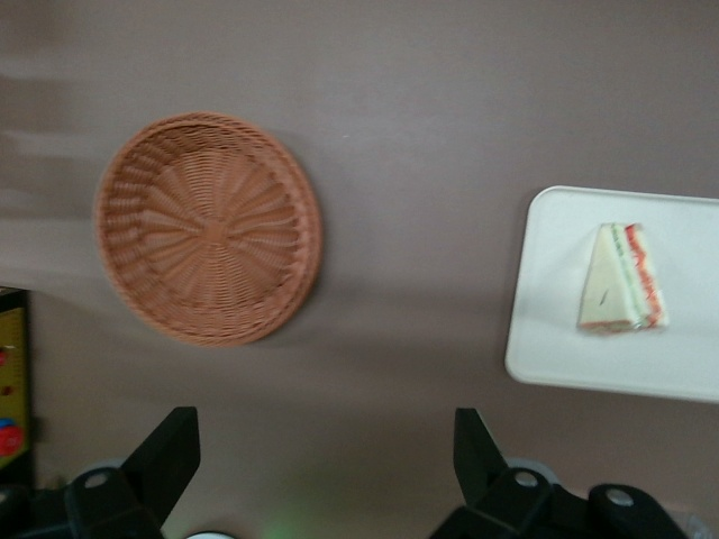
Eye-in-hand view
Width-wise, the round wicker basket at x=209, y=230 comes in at 29.0 centimetres.
